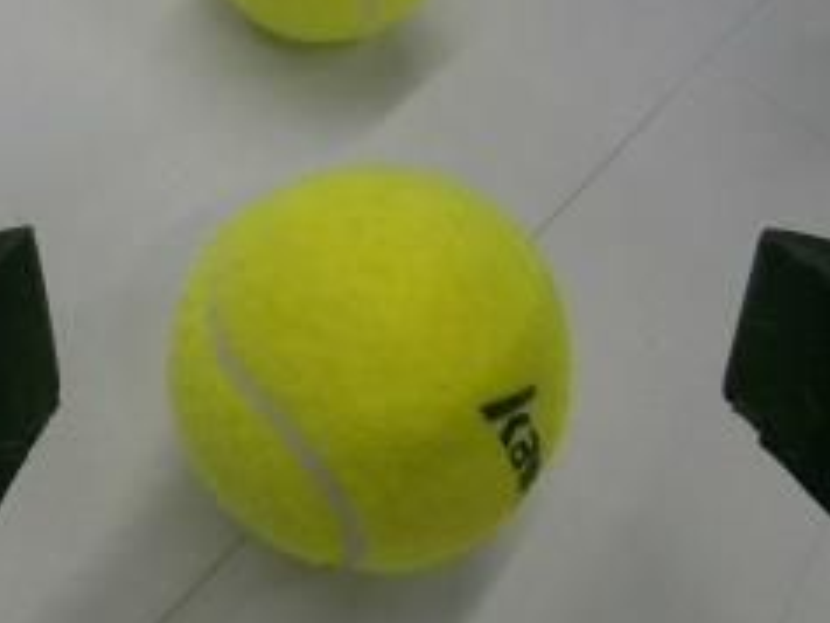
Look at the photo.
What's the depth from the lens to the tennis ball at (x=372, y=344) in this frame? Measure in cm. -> Approximately 9.7 cm.
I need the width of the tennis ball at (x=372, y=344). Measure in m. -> It's about 0.058 m across.
